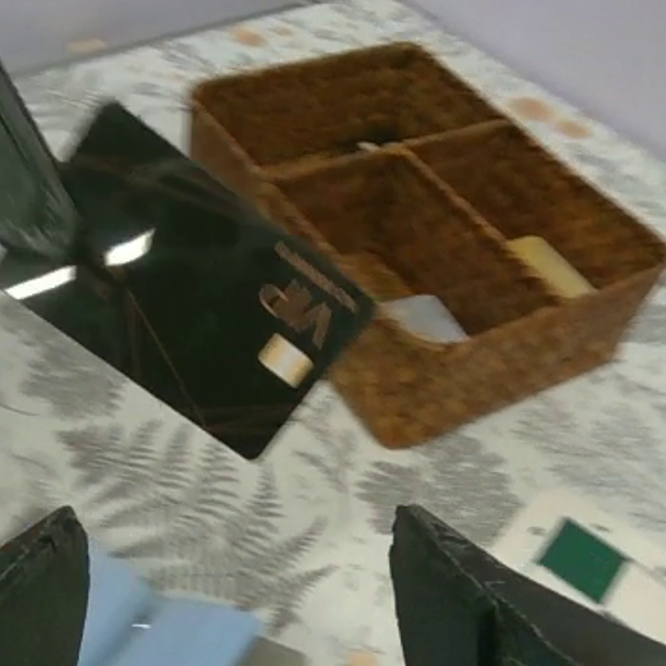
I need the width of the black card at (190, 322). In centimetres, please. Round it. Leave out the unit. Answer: 5
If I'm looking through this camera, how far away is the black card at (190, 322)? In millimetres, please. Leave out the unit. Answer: 200
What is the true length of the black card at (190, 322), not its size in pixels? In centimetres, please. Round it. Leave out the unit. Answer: 7
